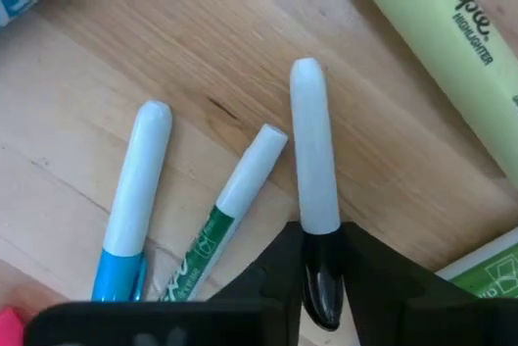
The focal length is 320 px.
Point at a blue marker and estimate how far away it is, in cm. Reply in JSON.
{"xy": [120, 273], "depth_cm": 10.7}
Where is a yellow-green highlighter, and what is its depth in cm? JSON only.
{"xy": [460, 48], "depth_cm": 7.5}
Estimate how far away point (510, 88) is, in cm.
7.6
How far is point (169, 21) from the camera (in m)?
0.091
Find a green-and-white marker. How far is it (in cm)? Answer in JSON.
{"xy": [256, 165], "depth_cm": 9.8}
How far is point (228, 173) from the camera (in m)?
0.104
